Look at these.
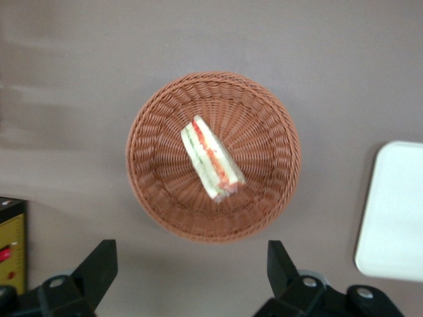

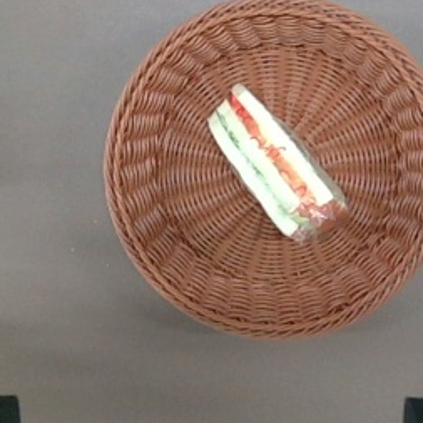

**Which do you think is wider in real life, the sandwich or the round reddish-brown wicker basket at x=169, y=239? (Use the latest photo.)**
The round reddish-brown wicker basket.

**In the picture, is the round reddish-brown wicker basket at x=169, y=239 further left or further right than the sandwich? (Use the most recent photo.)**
Left.

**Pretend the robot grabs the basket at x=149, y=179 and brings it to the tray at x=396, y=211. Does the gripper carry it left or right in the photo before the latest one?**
Right.

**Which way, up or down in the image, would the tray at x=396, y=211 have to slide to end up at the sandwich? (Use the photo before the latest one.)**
Up.

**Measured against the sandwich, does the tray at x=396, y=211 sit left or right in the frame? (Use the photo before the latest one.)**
Right.

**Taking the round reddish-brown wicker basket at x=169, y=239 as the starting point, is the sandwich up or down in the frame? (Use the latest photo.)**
Up.

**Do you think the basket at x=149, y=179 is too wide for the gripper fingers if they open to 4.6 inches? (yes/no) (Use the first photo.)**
Yes.

